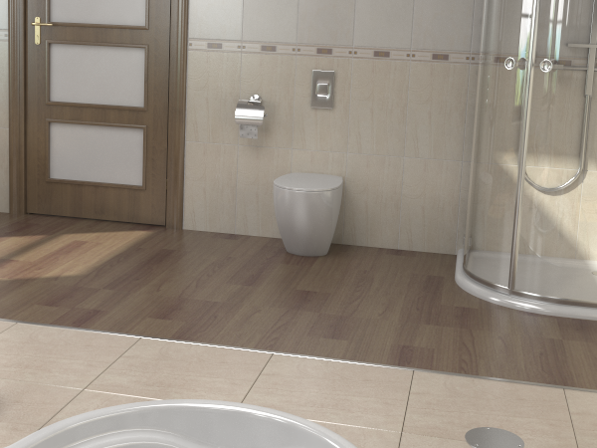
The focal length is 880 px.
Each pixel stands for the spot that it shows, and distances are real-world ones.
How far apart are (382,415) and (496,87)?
5.66ft

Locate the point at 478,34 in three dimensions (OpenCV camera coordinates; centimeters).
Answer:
(91, -97, 445)

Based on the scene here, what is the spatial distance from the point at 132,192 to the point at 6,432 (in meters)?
2.64

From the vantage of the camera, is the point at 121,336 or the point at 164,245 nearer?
the point at 121,336

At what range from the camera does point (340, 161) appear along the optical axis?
4733 mm

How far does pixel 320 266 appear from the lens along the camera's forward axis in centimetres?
436

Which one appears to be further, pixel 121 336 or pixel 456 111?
pixel 456 111

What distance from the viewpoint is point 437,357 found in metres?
3.23

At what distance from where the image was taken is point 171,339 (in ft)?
10.7

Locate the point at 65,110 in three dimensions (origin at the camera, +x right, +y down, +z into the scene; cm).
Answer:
(-133, -65, 500)

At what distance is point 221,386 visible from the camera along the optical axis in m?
2.88

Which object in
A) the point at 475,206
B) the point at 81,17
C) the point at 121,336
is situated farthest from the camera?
the point at 81,17

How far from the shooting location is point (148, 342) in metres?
3.23

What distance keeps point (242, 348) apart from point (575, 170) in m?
1.57

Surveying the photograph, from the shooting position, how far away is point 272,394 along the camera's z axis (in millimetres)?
2841

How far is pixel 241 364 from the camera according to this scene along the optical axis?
3.07 meters

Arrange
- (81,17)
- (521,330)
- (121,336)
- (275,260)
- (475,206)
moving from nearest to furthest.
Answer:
(121,336) → (521,330) → (475,206) → (275,260) → (81,17)

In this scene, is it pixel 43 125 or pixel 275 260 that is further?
pixel 43 125

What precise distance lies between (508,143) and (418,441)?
1658 millimetres

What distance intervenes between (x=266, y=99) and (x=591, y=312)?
2.01 metres

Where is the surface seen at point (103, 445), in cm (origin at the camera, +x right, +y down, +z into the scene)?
(-56, 63, 257)

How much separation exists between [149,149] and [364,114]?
124 cm

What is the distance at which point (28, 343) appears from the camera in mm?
3164
